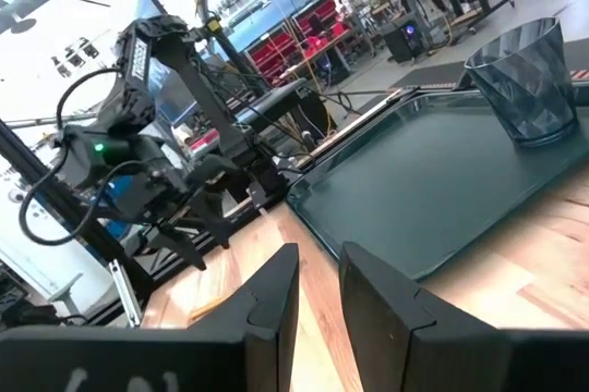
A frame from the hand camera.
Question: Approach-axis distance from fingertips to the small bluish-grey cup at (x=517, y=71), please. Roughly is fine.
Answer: The fingertips would come level with the small bluish-grey cup at (x=517, y=71) after a forward move of 29 cm.

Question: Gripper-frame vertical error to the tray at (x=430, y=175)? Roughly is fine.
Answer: The gripper's vertical error to the tray at (x=430, y=175), expressed in its own frame, is 9 cm down.

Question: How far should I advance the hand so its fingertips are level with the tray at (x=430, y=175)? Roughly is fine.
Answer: Moving straight along its axis, the tool tip reaches the level of the tray at (x=430, y=175) after 37 cm.

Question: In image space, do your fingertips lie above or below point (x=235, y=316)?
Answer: The fingertips appear above point (x=235, y=316) in the photo.

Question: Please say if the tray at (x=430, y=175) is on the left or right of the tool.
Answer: To grasp the tray at (x=430, y=175), the jaws have to slide right.

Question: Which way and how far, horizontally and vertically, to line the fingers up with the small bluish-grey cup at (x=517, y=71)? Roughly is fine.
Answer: Getting the TCP in line with the small bluish-grey cup at (x=517, y=71) takes 23 cm right and 5 cm up.

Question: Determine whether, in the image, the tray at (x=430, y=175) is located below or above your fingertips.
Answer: The tray at (x=430, y=175) appears above the fingertips in the image.

